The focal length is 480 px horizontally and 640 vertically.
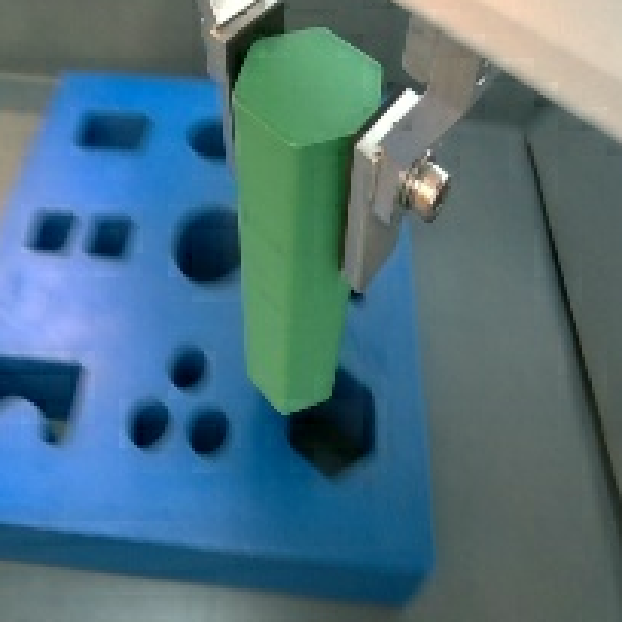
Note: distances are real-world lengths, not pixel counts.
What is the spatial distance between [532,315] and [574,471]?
0.257 feet

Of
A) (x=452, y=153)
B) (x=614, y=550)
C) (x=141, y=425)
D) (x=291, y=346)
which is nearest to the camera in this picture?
(x=291, y=346)

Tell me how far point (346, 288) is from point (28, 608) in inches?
7.48

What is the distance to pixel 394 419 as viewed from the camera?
21.9cm

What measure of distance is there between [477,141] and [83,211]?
0.298 meters

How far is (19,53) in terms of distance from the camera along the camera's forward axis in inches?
15.05

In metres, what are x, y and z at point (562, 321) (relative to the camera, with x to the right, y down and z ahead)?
(0.161, 0.005, 0.314)

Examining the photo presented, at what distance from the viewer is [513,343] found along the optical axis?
0.303 metres

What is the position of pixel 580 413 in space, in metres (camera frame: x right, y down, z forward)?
(0.156, 0.044, 0.285)

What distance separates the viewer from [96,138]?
0.309 m

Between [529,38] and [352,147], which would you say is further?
[352,147]

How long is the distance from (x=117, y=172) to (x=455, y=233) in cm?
22.8

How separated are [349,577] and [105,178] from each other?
211 mm

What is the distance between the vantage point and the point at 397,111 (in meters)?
0.112

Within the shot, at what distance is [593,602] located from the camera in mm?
238

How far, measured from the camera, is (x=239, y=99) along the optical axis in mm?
119

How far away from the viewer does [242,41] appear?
12.6 cm

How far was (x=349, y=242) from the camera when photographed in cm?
13.0

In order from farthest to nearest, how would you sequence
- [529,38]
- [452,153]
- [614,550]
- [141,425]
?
[452,153] → [614,550] → [141,425] → [529,38]

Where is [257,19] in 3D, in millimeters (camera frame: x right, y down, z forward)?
(-15, -59, 127)

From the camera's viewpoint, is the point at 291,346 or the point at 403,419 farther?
the point at 403,419

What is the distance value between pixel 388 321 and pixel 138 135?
0.191m

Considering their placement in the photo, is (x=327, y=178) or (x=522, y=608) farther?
(x=522, y=608)
